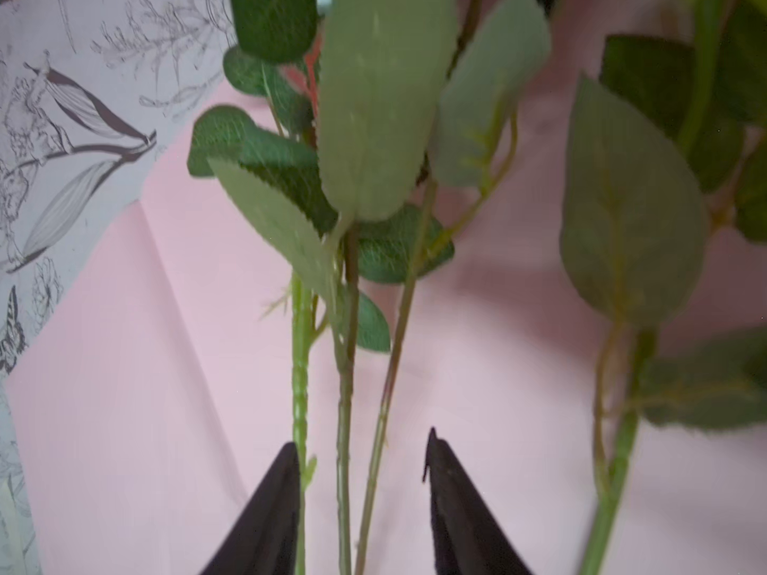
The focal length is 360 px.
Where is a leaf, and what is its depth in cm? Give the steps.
Location: (635, 217)
Endpoints: (627, 321), (643, 116)
Apparent span = sqrt((643 - 627)^2 + (321 - 116)^2) = 206 px
True span: about 4.9 cm
Distance from the camera = focal length * true span / apparent span = 360 * 4.9 / 206 = 8.6 cm
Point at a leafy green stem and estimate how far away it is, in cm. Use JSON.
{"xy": [603, 522], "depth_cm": 11.1}
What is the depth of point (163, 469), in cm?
22.0
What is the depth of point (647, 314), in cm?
9.1
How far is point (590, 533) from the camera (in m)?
0.12
